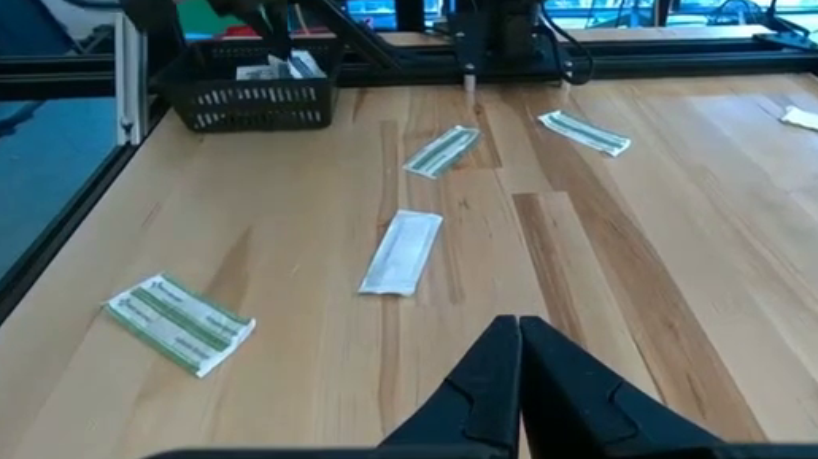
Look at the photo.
Q1. need width of one of the packets
A1. 3.8 cm

